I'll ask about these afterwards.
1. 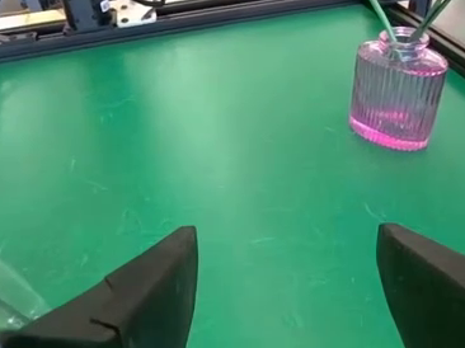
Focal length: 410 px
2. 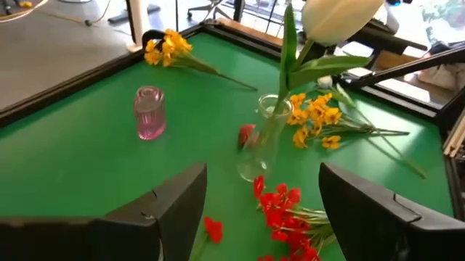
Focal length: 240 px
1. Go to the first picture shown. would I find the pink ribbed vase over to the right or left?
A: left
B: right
B
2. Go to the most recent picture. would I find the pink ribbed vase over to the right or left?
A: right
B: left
B
